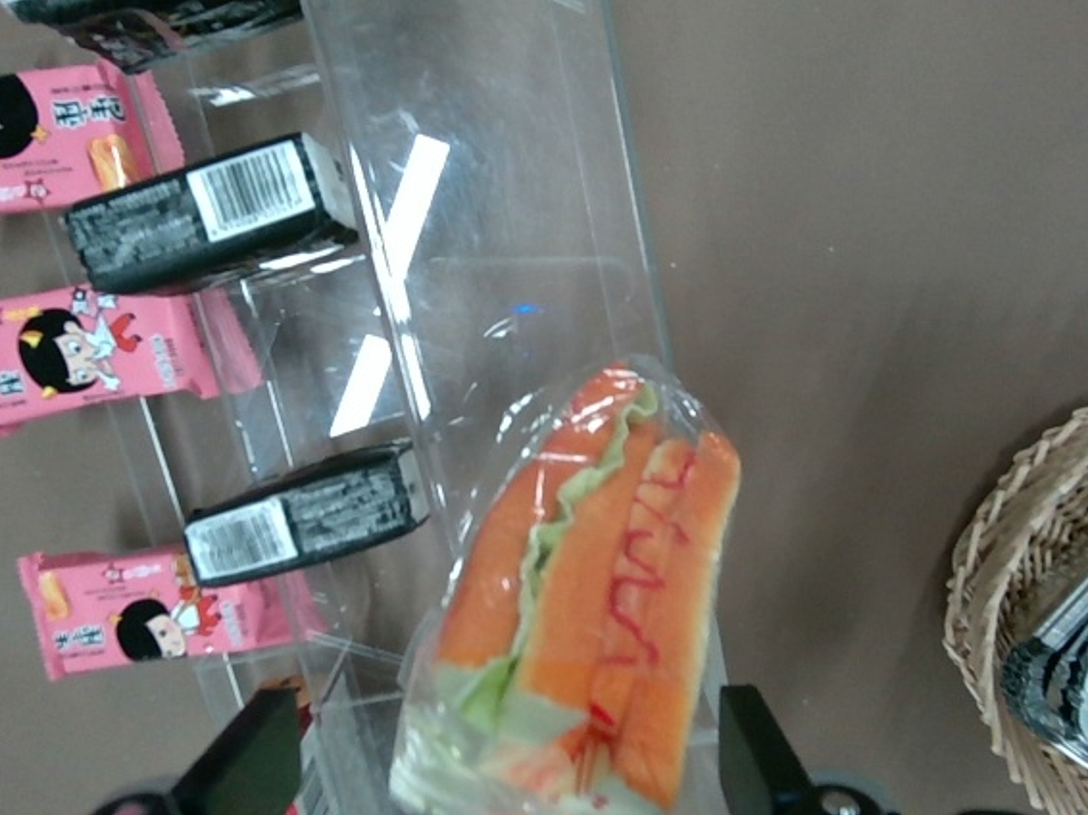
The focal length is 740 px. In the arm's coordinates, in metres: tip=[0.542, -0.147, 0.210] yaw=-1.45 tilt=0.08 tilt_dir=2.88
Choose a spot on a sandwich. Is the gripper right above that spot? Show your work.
Sandwich: at (593, 612)
Going straight down, the gripper lands at: (515, 695)
Offset right in the image ~ 0.017 m
Offset up in the image ~ 0.029 m
Image right, in the arm's axes = (cos(yaw), sin(yaw)) = (cos(-1.45), sin(-1.45)) = (0.121, -0.993)
Image up, in the arm's axes = (-sin(yaw), cos(yaw)) = (0.993, 0.121)
Move = offset right * image right + offset up * image up = 0.017 * (0.121, -0.993) + 0.029 * (0.993, 0.121) = (0.031, -0.013) m
Target = tip + move = (0.542, -0.147) + (0.031, -0.013) = (0.573, -0.160) m
Length of the move = sqrt(0.031**2 + (-0.013)**2) = 0.034 m
Lined up (within 0.02 m)? 0.034 >= 0.02, so no
